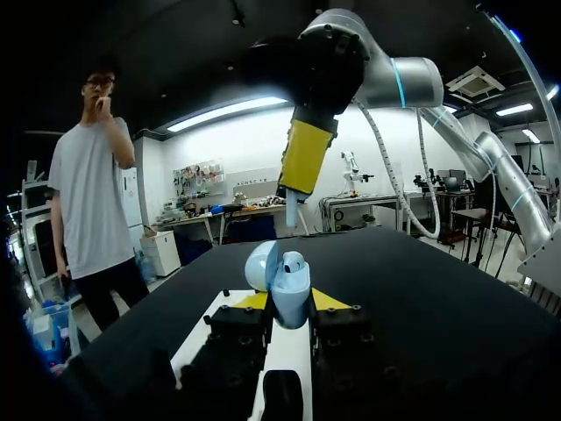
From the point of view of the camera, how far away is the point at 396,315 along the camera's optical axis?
0.197 m

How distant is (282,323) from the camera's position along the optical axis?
112 millimetres

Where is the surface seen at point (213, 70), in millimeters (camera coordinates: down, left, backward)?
(-2507, 1335, -2105)

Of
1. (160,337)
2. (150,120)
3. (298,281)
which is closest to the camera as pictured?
(298,281)

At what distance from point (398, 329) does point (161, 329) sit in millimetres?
336

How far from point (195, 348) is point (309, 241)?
489 millimetres

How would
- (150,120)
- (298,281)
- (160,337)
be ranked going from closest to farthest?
(298,281)
(160,337)
(150,120)

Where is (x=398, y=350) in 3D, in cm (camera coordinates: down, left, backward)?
(13.9, -11.3, -13.8)

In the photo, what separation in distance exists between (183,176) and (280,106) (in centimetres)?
227.3

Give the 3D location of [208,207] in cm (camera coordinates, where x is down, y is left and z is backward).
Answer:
(-24.2, 154.5, -310.4)

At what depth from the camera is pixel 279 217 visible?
311.0cm

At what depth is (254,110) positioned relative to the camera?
2.892 metres

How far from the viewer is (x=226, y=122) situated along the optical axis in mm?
2971

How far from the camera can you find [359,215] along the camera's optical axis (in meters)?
2.978

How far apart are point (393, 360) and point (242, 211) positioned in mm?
2617

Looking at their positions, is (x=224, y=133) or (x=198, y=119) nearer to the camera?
(x=198, y=119)

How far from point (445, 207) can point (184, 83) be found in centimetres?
525.1

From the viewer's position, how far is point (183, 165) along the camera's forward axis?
3.065 m

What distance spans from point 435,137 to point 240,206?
4.026 meters

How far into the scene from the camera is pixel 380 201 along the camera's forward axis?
2.212m

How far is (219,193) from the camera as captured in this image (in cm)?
310.1

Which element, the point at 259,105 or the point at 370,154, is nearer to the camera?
the point at 259,105

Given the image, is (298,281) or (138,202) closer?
(298,281)
